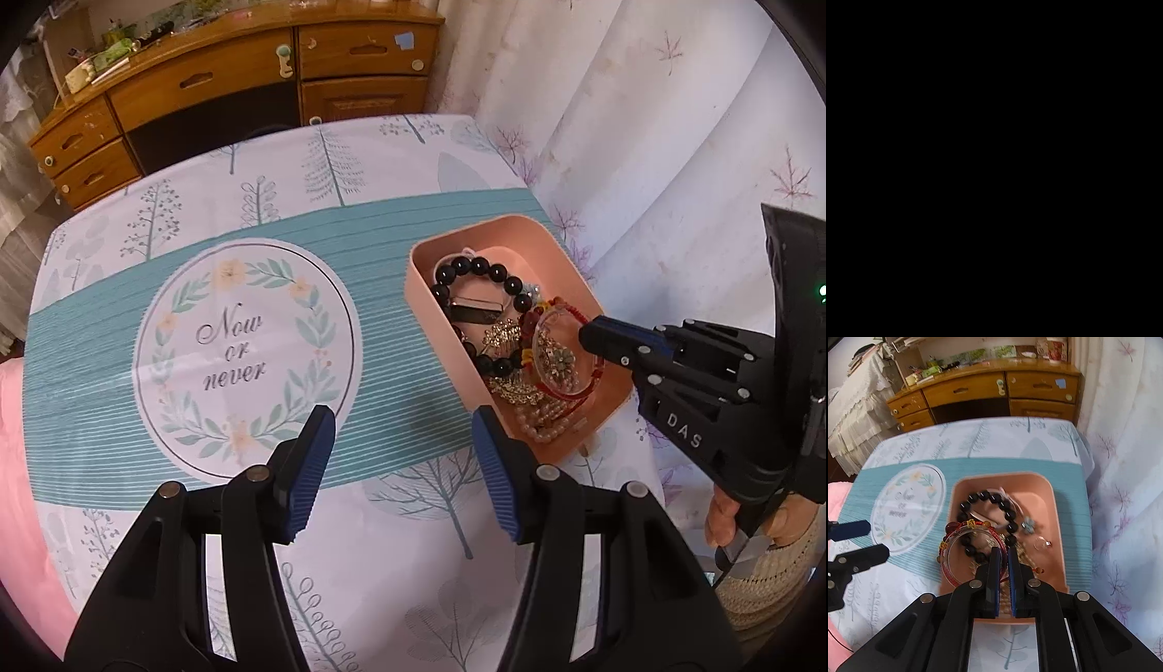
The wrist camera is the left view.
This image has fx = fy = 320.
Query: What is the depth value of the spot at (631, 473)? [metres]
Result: About 0.216 metres.
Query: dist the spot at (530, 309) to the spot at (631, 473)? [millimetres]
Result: Just about 191 millimetres.
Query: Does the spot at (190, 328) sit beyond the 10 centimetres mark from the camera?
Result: yes
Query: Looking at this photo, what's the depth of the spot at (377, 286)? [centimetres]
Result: Its depth is about 25.5 centimetres.
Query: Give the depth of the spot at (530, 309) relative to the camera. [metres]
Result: It's about 0.238 metres away.
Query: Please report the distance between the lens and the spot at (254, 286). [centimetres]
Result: Its depth is about 24.1 centimetres.
